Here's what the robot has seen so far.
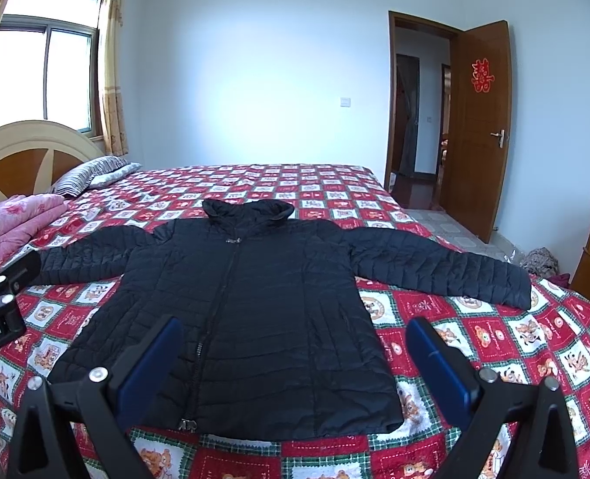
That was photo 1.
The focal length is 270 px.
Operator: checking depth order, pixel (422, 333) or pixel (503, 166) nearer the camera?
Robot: Pixel (422, 333) is closer.
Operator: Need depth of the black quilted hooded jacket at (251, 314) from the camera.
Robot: I'd say 34.0 cm.
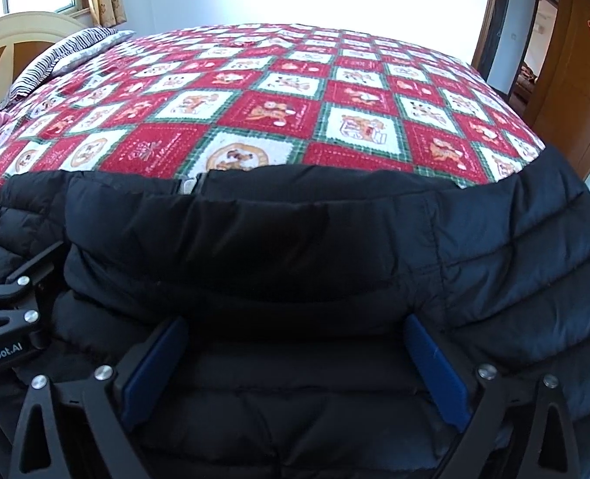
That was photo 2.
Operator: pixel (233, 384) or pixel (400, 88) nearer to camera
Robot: Pixel (233, 384) is nearer.
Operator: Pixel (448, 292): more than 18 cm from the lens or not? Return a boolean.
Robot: false
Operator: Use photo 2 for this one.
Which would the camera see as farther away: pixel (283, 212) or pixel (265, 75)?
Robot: Looks like pixel (265, 75).
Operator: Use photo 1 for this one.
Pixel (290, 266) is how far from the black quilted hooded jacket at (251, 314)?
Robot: My estimate is 12.9 cm.
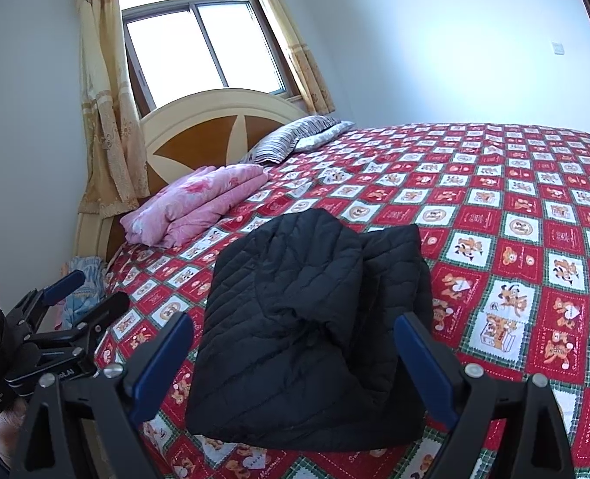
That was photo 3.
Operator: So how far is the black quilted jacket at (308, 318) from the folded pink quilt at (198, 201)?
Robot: Approximately 70.9 cm.
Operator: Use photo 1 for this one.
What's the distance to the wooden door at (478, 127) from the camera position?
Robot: Somewhere near 166.6 cm.
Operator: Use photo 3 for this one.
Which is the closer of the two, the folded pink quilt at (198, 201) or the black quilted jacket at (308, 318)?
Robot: The black quilted jacket is closest.
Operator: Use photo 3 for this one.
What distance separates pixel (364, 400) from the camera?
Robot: I'd estimate 17.3 cm.
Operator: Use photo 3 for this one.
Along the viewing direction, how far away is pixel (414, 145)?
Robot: About 84.0 cm.
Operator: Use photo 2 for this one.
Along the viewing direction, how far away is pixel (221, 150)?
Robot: Its depth is about 18.4 cm.
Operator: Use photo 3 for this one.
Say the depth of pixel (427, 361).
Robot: Estimated at 8.1 cm.
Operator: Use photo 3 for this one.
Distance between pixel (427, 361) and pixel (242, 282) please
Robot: I get 26.0 cm.
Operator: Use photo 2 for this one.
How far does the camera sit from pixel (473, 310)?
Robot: I'd estimate 9.4 cm.
